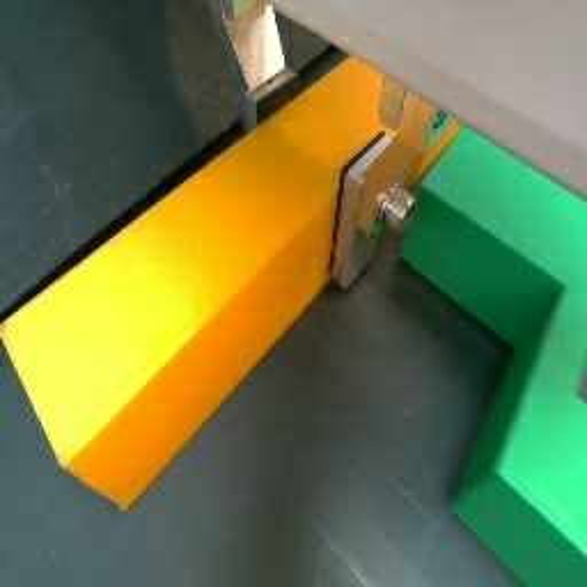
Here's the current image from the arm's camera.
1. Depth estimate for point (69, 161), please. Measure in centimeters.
Roughly 13.6 cm
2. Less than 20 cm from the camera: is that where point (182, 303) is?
Yes
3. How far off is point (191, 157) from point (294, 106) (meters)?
Roughly 0.056 m
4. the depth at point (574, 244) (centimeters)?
Roughly 11.6 cm
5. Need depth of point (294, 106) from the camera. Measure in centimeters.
Roughly 13.3 cm
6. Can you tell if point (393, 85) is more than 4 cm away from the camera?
Yes
